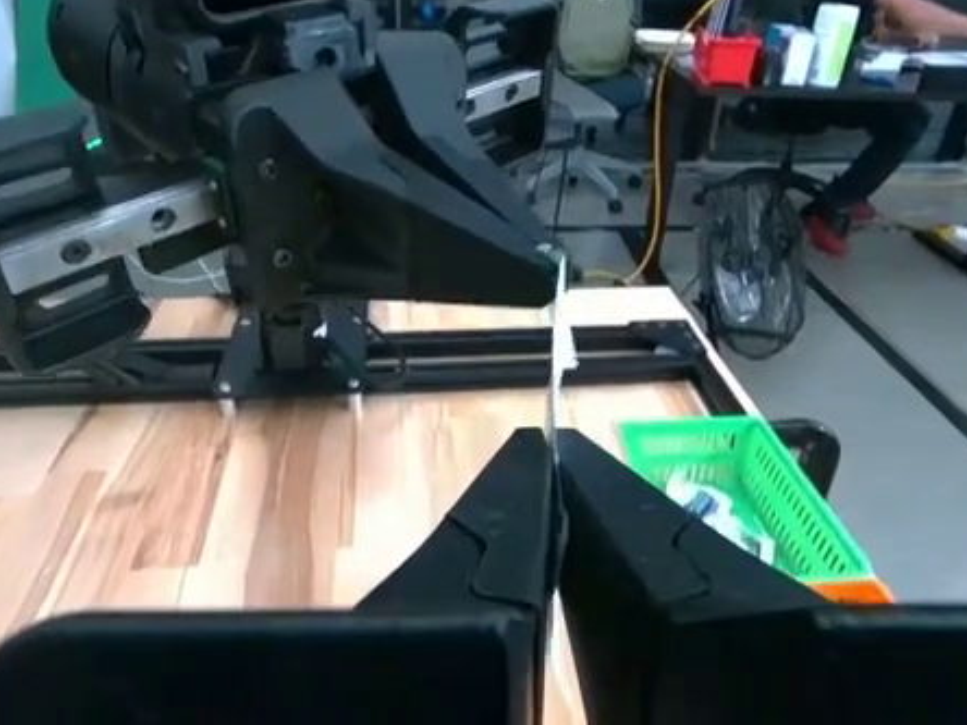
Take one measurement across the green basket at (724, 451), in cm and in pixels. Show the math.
Real size ≈ 16.1 cm
Opposite edges: (661, 421), (867, 559)
Apparent size = √((867 - 661)² + (559 - 421)²) = 248 px
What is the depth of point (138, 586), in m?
0.44
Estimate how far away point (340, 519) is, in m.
0.50
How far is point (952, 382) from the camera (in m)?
2.19
